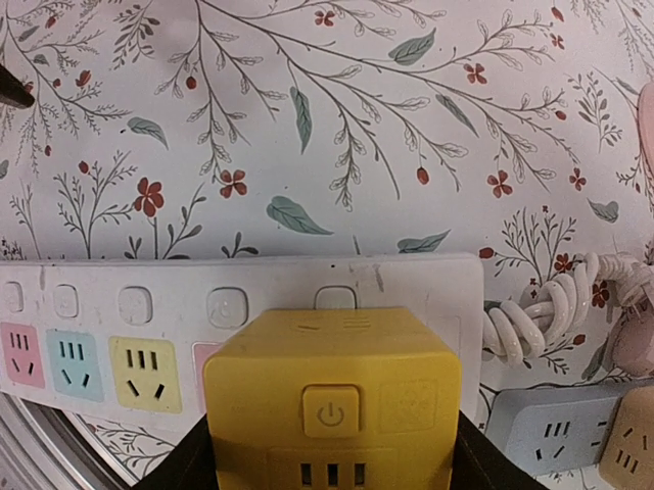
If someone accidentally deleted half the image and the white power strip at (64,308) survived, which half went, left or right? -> right
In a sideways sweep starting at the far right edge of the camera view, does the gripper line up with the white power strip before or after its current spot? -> after
